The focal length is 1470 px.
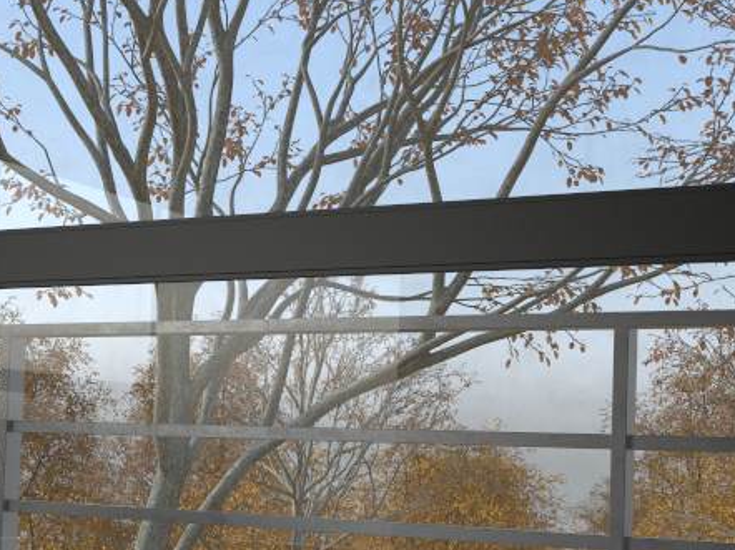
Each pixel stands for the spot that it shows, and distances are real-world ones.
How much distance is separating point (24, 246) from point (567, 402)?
1513 millimetres

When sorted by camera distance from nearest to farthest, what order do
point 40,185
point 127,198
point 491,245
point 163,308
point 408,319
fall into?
point 491,245 < point 127,198 < point 408,319 < point 40,185 < point 163,308

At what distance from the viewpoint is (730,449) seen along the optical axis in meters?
5.05

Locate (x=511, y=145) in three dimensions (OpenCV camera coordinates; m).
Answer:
(0.34, -0.31, 3.63)

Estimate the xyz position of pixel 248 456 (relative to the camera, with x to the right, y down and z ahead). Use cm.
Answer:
(-114, 174, 1404)

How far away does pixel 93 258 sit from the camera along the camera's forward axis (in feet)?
7.31

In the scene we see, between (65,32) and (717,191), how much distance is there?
2524 millimetres

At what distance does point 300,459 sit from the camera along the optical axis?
138 ft

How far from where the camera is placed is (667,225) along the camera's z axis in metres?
1.85

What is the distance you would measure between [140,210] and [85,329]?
7.84 metres

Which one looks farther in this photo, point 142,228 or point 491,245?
point 142,228

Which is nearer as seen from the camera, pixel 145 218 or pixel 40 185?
pixel 40 185

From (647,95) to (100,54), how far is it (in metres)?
1.43

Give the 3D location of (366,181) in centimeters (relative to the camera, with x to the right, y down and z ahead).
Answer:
(-2, -94, 1522)

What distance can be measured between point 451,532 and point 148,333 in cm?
129

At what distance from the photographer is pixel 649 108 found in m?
3.61

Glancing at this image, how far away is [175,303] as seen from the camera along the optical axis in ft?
47.9

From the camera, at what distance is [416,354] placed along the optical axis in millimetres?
13060

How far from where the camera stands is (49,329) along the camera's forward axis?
17.2 feet

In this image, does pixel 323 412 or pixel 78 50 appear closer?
pixel 78 50

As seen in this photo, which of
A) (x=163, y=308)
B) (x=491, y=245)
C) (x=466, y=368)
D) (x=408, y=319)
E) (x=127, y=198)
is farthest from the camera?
(x=163, y=308)

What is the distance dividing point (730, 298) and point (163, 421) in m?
11.1

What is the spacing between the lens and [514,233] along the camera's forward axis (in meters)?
1.93
